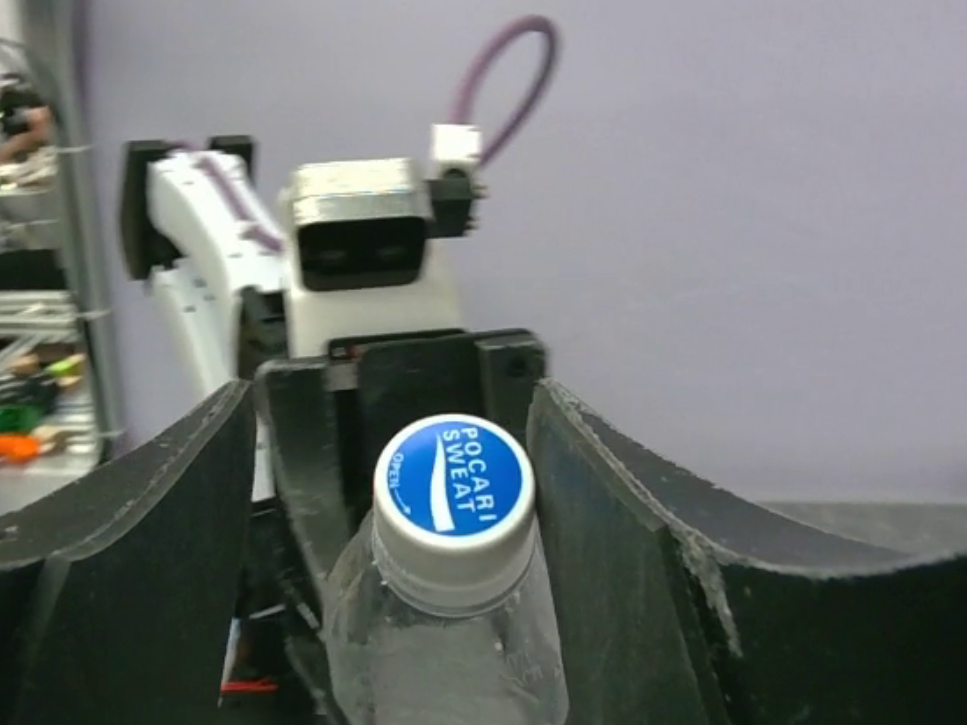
the bottle at (432, 599) camera depth: 13.6 cm.
sensor-to-white cap at (451, 480) distance: 13.5 cm.
the white cap at (451, 480)–the bottle at (432, 599) distance: 2.2 cm.
the white cap at (451, 480) - width: 2.8 cm.
